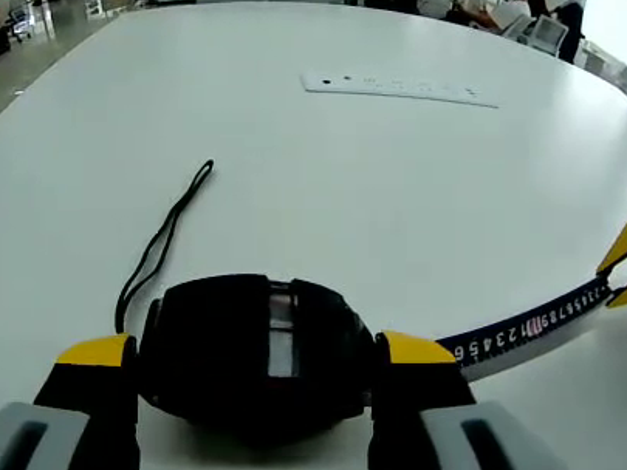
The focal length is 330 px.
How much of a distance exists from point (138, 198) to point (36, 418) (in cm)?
21.4

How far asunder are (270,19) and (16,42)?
4.934 m

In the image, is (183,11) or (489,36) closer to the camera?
(183,11)

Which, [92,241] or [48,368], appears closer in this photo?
[48,368]

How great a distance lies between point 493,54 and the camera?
660 millimetres

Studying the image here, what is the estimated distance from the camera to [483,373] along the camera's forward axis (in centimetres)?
17.3

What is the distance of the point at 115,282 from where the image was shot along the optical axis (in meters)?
0.182

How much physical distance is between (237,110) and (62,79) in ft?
1.092

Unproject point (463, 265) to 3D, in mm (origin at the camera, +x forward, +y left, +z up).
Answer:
(226, -112, -25)

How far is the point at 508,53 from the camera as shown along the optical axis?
28.73 inches

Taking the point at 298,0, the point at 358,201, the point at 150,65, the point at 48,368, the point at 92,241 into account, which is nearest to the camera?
the point at 48,368

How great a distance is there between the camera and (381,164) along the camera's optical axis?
290 mm

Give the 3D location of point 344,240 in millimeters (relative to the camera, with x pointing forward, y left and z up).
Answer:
(229, -22, -4)

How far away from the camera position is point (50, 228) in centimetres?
19.6

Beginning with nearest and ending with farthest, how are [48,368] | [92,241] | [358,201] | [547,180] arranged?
1. [48,368]
2. [92,241]
3. [358,201]
4. [547,180]

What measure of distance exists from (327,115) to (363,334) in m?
0.279

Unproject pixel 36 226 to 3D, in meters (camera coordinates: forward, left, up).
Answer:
(0.193, 0.219, -0.002)

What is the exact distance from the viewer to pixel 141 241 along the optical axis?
0.205 meters

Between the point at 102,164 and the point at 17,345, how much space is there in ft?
0.594

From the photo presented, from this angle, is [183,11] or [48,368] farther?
[183,11]

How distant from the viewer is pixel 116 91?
1.100ft

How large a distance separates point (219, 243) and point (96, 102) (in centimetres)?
28.2

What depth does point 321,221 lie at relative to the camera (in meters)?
0.237
